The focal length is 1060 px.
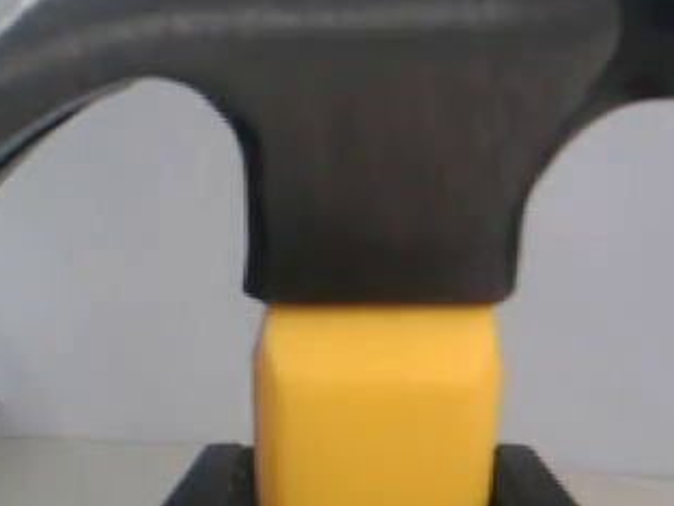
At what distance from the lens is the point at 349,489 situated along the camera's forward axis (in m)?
0.10

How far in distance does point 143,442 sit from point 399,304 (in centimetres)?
99.6

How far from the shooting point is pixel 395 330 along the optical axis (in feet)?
0.32

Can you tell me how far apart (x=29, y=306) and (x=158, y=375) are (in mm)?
184

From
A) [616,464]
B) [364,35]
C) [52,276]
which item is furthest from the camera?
[52,276]

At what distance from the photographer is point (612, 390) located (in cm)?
61.2

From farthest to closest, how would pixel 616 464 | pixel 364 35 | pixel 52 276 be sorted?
pixel 52 276 > pixel 616 464 > pixel 364 35

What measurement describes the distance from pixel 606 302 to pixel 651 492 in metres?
0.12

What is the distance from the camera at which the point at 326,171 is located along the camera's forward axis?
0.299ft

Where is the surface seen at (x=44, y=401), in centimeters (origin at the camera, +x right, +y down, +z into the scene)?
(-31.6, 16.0, 116.3)

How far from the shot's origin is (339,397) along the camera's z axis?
95 mm

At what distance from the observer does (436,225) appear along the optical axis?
92 mm

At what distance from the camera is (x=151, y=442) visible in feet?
3.43

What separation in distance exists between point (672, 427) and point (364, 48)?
1.814 feet

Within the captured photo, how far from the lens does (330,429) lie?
0.10m

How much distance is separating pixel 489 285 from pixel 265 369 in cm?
2.2

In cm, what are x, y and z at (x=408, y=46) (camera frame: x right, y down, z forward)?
(0.6, -1.7, 8.6)

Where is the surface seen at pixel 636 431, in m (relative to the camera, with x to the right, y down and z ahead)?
(0.173, 0.103, 0.615)

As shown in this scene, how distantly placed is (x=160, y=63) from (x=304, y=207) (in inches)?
0.68

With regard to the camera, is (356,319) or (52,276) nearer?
(356,319)

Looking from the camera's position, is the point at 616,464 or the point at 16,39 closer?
the point at 16,39

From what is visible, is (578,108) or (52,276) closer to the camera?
(578,108)

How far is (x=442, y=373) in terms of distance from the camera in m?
0.09
